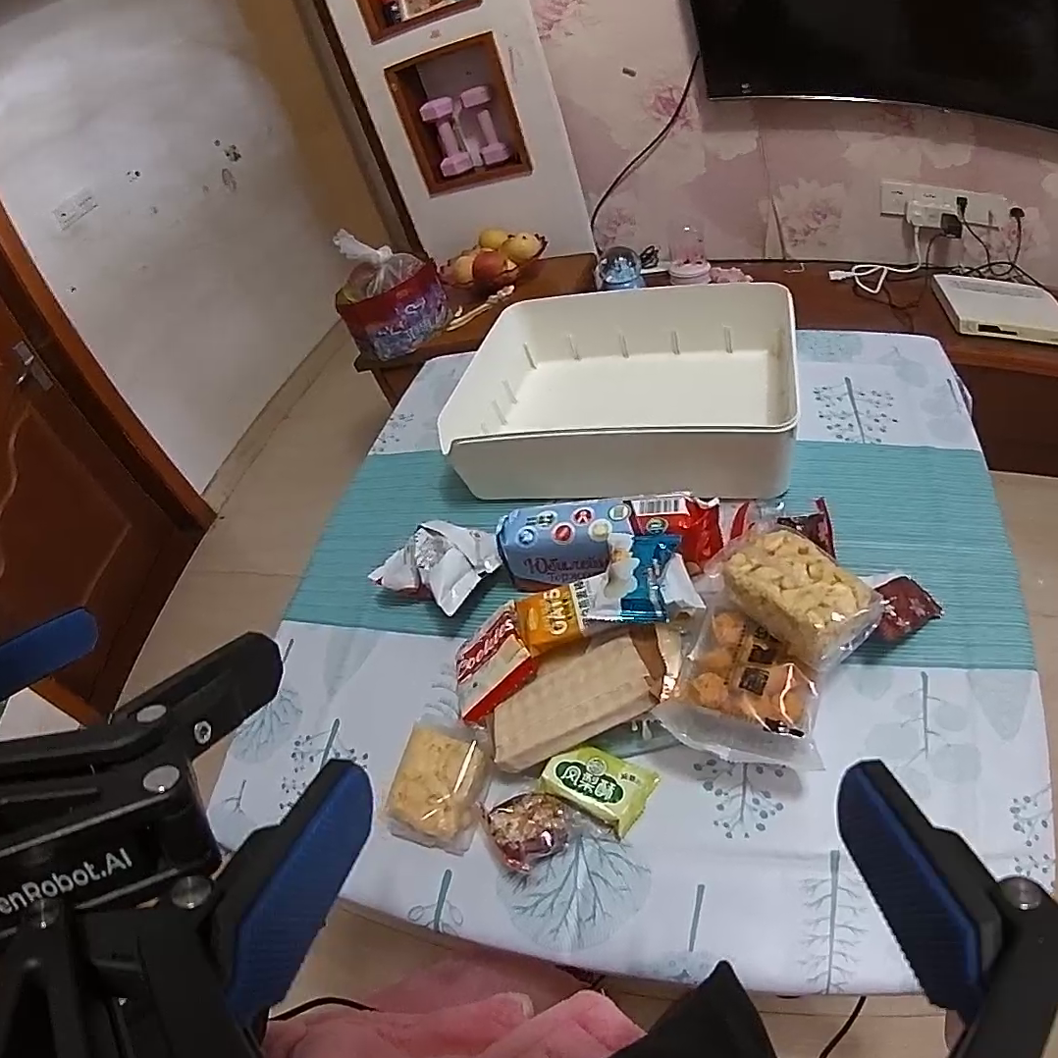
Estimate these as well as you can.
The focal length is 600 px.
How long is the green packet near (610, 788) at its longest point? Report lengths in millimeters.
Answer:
~65 millimeters
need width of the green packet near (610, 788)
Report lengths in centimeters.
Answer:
~4.0 centimeters
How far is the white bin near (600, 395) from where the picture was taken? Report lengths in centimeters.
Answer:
~62.3 centimeters
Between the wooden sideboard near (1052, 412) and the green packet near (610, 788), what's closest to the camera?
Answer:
the green packet
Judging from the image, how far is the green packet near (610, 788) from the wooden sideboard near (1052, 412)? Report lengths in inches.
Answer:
~53.3 inches
